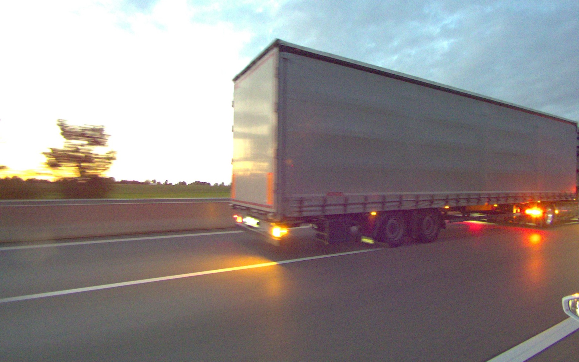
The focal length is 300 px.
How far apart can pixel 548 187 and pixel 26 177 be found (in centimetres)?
3429

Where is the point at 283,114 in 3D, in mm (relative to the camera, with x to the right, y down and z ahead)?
(-153, -1195, 5386)

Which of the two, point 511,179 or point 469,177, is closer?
point 469,177

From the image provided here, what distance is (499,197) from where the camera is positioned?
926cm

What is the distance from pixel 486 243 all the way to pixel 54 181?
30.7 meters

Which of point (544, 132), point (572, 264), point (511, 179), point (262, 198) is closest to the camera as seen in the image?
point (262, 198)

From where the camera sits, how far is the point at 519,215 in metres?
9.98

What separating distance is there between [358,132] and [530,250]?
497cm

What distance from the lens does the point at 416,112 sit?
7.21m

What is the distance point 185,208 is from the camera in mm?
4587

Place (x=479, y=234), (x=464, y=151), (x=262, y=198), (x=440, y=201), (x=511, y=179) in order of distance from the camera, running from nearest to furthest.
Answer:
(x=262, y=198)
(x=440, y=201)
(x=464, y=151)
(x=479, y=234)
(x=511, y=179)

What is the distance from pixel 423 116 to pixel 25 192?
2954 cm

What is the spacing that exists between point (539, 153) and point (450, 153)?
509 cm

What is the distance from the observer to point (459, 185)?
8.14 m

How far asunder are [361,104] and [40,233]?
802cm

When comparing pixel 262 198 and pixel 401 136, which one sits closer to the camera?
pixel 262 198

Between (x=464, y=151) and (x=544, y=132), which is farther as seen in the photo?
(x=544, y=132)

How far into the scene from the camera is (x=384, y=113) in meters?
6.67

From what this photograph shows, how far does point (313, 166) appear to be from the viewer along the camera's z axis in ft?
18.8

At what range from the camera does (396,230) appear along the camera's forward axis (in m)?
7.03

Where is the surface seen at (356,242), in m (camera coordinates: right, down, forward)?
(1.46, 1.29, 6.67)

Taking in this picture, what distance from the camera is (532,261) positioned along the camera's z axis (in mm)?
5964

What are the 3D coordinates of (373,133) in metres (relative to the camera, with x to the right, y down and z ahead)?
(1.80, -1.05, 6.51)
